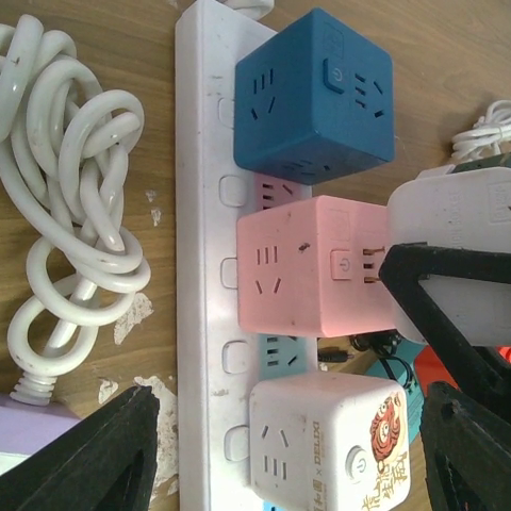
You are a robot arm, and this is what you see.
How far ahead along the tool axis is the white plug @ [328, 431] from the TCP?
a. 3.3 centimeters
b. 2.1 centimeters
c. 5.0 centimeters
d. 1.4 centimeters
c
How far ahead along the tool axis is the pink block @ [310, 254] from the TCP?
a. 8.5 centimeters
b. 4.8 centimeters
a
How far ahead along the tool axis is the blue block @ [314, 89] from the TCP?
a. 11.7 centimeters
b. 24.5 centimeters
a
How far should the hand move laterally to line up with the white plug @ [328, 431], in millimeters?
right 16 millimeters
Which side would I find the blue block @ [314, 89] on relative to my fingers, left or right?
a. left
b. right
b
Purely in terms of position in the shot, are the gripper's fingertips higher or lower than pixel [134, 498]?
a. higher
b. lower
a
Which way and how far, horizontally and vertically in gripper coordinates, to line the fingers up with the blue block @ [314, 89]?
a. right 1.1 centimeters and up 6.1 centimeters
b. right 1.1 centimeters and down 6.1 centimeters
a
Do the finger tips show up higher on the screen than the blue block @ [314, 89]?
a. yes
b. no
b
